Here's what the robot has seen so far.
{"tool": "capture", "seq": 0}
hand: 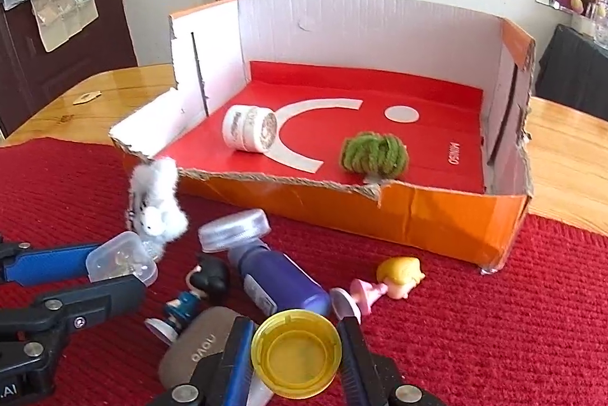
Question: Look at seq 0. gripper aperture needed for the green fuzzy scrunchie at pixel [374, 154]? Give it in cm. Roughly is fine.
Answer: 3 centimetres

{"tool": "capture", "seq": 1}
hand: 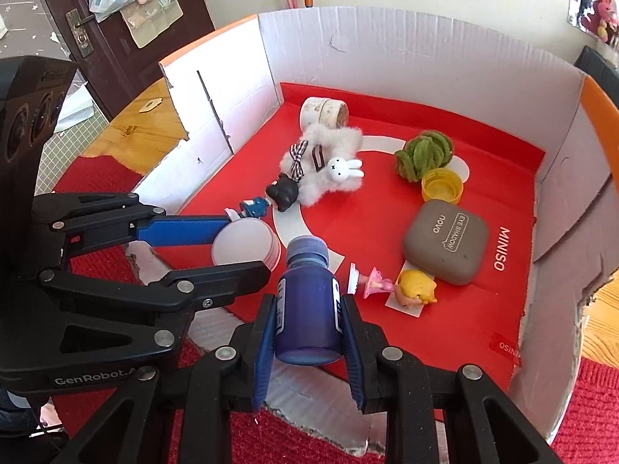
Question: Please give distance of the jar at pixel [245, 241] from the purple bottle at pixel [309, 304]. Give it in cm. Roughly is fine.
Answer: 6 centimetres

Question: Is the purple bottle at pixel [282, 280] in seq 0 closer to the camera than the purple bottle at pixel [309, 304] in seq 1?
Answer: No

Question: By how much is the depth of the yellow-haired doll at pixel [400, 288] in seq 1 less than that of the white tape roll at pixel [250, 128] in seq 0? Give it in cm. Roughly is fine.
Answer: 12 centimetres

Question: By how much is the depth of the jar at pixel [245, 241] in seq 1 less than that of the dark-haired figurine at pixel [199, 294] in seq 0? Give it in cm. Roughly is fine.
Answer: 2 centimetres

